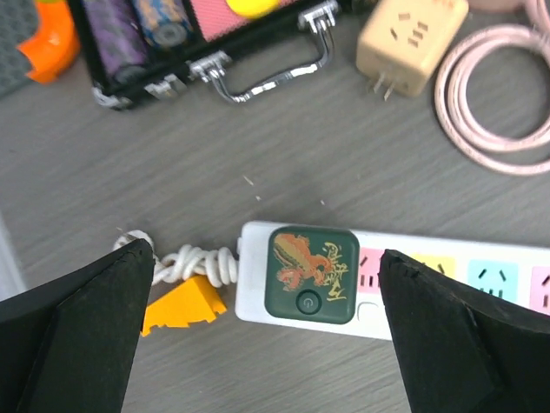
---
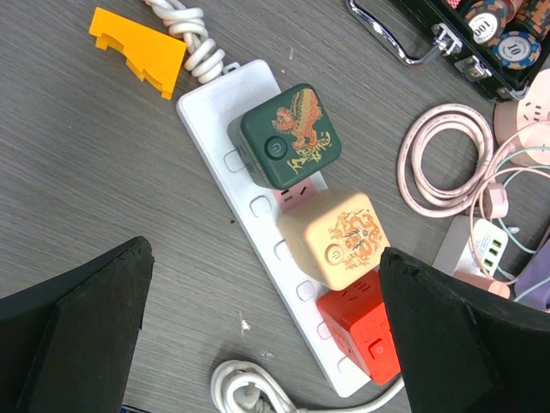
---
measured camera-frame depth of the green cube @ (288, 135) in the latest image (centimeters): 24.3
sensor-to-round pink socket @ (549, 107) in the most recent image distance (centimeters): 38.8
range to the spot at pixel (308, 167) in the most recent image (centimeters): 24.9
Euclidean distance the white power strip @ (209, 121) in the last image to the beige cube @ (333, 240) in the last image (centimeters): 12.8
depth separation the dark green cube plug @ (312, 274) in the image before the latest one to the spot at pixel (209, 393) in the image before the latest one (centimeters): 10.0
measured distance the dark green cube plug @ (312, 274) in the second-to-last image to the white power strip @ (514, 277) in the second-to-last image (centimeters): 15.0
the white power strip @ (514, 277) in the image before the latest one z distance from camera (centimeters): 26.2
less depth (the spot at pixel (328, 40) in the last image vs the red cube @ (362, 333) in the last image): red cube @ (362, 333) in the last image
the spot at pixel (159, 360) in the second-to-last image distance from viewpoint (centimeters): 33.8
